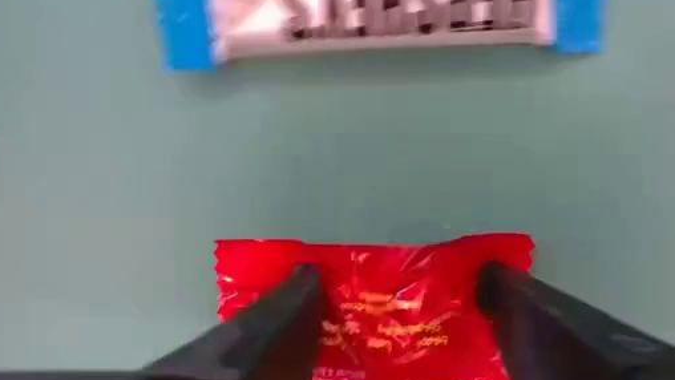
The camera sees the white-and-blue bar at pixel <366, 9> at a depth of 8.2 centimetres.
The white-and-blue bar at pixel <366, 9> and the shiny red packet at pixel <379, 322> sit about 6.3 centimetres from each other.
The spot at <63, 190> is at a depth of 10.5 centimetres.
